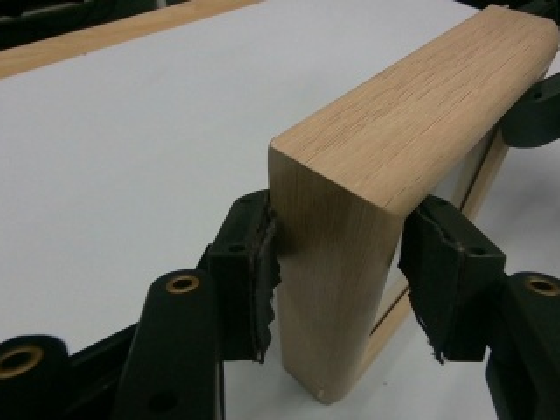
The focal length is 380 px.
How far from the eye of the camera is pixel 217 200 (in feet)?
0.767

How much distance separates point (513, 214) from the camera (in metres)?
0.230

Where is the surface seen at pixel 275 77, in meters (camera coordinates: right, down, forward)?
(-0.003, -0.115, 0.331)

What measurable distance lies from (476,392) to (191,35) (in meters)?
0.378

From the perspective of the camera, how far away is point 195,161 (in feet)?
0.843

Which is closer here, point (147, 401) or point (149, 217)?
point (147, 401)

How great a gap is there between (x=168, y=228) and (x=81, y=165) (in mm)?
84

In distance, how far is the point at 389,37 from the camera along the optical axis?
15.46 inches

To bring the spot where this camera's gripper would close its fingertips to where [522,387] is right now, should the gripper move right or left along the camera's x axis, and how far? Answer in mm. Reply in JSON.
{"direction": "right", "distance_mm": 22}

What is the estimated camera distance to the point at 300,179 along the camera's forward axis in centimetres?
7.7

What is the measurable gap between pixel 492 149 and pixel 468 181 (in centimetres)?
2.0

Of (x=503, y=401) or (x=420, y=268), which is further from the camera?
(x=420, y=268)

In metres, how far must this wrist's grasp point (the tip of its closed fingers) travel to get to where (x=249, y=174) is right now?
0.146

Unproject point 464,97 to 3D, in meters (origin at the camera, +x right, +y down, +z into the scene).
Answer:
(0.046, -0.028, 0.092)

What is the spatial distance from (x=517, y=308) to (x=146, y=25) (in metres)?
0.479

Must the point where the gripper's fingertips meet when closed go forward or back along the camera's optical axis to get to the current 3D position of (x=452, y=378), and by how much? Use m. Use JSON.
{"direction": "forward", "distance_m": 0.051}

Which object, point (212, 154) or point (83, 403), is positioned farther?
point (212, 154)

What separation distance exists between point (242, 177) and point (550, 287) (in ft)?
0.660

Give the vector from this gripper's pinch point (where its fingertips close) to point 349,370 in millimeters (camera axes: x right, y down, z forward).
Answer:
(5, 43, 7)

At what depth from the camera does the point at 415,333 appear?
7.00 inches

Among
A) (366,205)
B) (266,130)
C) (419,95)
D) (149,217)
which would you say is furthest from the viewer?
(266,130)

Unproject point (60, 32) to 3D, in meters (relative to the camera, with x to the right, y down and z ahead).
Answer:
(-0.948, -0.771, 1.700)

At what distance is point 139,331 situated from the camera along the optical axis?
60 mm

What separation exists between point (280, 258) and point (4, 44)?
1993 mm

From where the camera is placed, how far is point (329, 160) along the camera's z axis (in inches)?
2.94

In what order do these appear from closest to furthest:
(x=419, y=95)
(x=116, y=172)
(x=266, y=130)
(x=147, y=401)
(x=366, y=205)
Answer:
1. (x=147, y=401)
2. (x=366, y=205)
3. (x=419, y=95)
4. (x=116, y=172)
5. (x=266, y=130)

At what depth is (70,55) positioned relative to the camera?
15.31 inches
